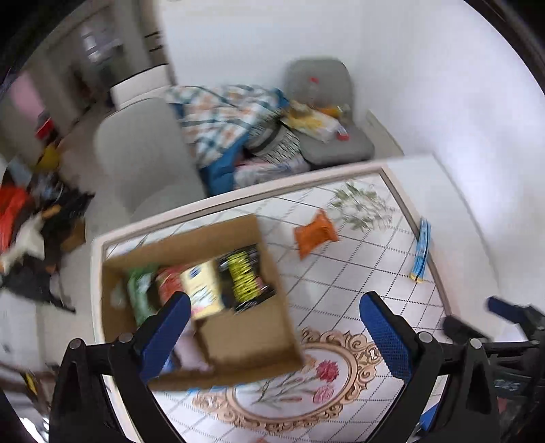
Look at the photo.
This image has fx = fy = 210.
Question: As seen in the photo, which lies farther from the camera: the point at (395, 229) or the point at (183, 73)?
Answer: the point at (183, 73)

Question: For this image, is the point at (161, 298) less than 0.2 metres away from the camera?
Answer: no

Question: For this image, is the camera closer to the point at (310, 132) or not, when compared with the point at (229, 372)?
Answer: no

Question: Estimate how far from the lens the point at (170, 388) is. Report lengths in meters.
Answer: approximately 0.232 metres

